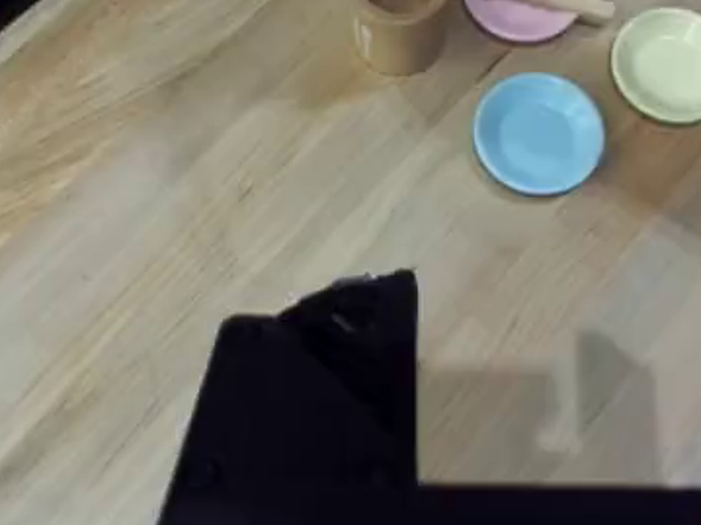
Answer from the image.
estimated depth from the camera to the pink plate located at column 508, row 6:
443 mm
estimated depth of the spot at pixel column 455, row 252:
413 mm
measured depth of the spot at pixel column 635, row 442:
381 mm
